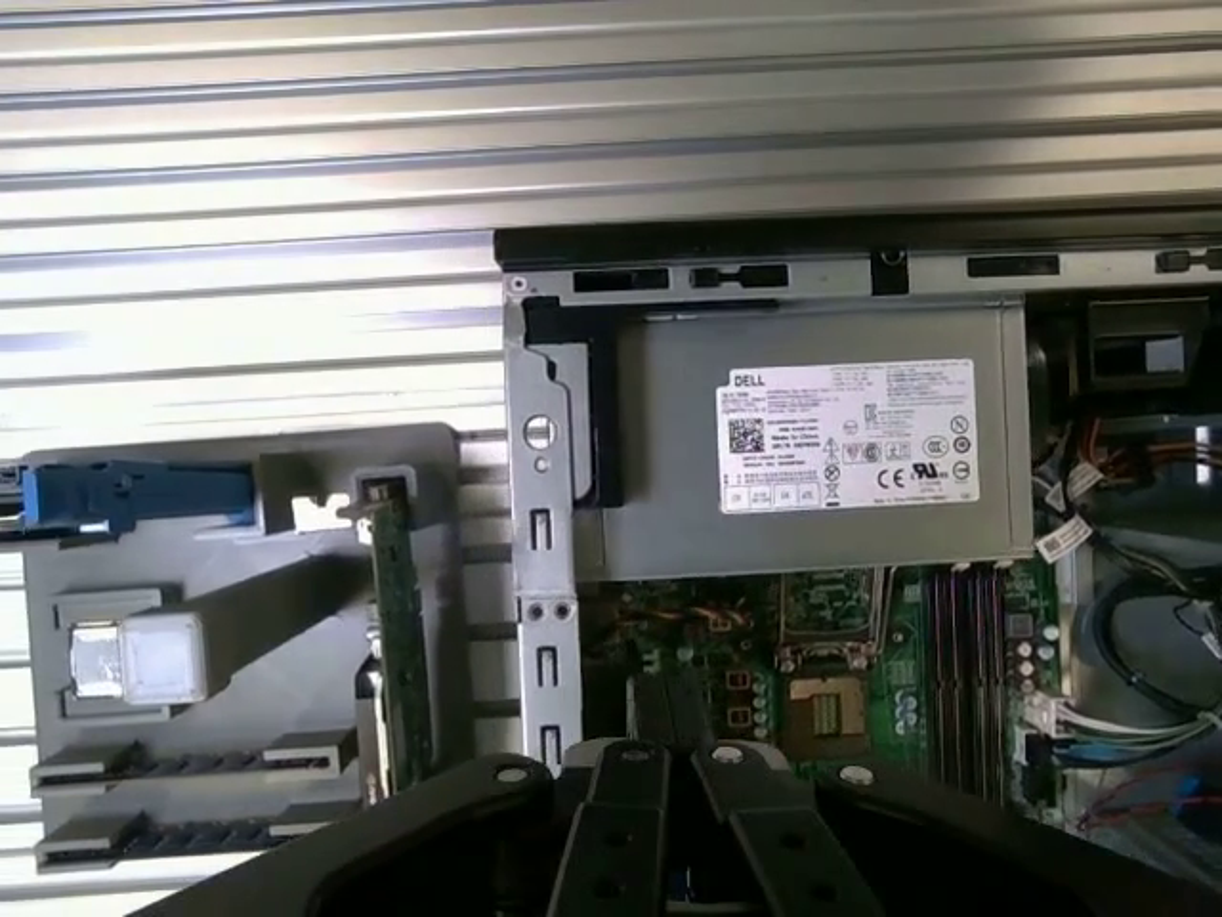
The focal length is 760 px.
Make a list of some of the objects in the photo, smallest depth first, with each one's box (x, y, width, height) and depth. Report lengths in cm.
1. blue connector: [21, 460, 235, 77]; 24.5 cm
2. green circuit board: [367, 480, 66, 313]; 31.6 cm
3. green motherboard: [582, 562, 478, 240]; 36.8 cm

